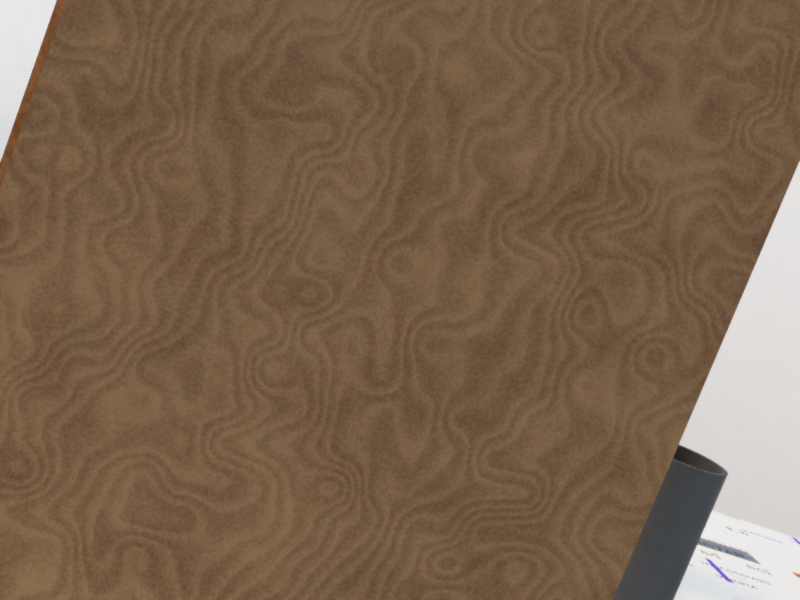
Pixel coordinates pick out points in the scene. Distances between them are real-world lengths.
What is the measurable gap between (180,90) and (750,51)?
7.92 inches

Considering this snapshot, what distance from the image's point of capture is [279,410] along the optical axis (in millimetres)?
574

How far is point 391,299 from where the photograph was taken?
571 mm

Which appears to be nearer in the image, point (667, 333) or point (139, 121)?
point (139, 121)

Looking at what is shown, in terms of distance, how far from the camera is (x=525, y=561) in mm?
597

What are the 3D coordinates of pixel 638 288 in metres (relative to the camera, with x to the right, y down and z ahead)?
(0.087, -0.004, 0.580)

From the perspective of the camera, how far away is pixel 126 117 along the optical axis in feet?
1.79

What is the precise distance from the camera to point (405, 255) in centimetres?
56.8

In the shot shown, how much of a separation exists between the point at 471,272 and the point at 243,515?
0.12m

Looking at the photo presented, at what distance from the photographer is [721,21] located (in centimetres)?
56.4

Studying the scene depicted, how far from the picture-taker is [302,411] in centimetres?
57.5

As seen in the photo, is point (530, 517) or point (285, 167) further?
point (530, 517)

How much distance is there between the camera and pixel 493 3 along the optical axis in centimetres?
55.4

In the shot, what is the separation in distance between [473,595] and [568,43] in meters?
0.21

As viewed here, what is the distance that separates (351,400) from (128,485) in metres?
0.09

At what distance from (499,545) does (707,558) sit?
782 mm

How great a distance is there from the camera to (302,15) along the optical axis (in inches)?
21.53

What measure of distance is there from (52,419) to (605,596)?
8.48 inches

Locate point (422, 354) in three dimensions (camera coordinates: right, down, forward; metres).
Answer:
(0.008, 0.020, 0.576)

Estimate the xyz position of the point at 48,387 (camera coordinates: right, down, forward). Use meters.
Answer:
(-0.124, 0.031, 0.563)
